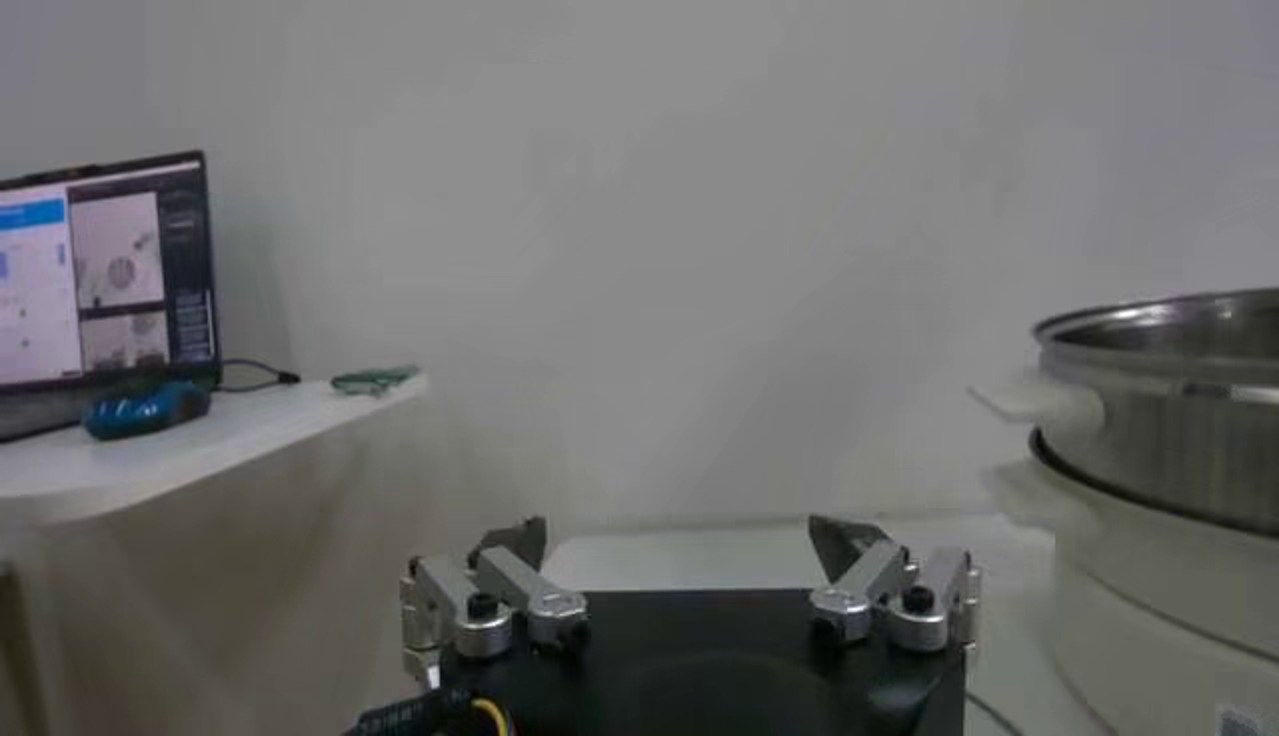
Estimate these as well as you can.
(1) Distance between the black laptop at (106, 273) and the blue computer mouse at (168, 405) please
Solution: 36.4 cm
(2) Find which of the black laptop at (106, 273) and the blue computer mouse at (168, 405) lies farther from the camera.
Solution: the black laptop
